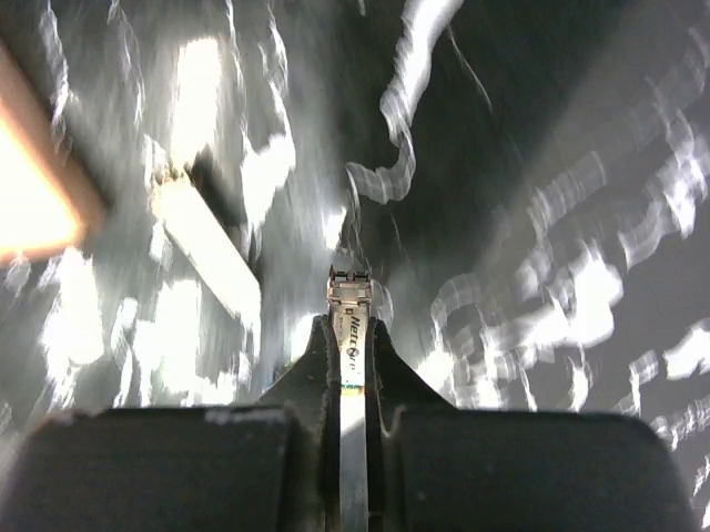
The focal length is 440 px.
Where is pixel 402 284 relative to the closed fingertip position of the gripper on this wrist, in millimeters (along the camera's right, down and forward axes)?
(18, -14, 14)

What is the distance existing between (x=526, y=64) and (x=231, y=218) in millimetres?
104

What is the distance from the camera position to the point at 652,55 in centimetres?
11.2

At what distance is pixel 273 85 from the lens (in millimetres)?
125

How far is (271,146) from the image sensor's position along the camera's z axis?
0.447ft

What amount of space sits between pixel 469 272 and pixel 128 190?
0.124 m

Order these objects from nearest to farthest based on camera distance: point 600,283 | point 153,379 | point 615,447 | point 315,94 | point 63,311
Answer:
point 615,447
point 315,94
point 600,283
point 63,311
point 153,379

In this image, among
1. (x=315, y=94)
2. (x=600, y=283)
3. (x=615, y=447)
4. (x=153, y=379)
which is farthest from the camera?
(x=153, y=379)

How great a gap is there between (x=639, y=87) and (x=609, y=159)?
20 mm

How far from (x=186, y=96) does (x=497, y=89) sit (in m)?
0.091

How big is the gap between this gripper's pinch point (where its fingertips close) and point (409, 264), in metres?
0.031

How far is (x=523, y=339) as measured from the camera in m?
0.173

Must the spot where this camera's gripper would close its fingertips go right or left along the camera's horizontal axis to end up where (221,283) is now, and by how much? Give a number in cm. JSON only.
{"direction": "left", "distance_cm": 5.0}

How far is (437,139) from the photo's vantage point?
0.426 ft

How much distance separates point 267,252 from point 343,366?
7.2 cm

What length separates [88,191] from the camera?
0.150 metres

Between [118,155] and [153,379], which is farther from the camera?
[153,379]

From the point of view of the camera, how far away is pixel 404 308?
6.68 inches

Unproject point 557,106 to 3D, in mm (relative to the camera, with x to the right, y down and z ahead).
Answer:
(56, -46, 121)

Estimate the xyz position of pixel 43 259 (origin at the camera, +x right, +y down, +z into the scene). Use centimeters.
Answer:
(-12.7, -0.4, 17.2)

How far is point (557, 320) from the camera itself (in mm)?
166

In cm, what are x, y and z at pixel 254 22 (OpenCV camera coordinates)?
(-2.8, -6.7, 11.6)

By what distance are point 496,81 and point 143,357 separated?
18.6 centimetres

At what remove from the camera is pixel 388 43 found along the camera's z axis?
0.380 ft

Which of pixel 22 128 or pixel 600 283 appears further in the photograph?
pixel 600 283

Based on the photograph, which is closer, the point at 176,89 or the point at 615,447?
the point at 615,447

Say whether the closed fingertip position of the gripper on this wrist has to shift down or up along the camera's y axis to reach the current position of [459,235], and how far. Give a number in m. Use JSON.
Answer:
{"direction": "up", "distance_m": 0.031}
